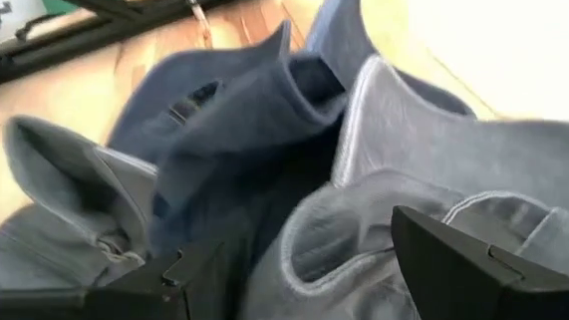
the fabric @ (71, 241) horizontal side vs hand: left
the fabric @ (71, 241) camera range (metres): 0.233
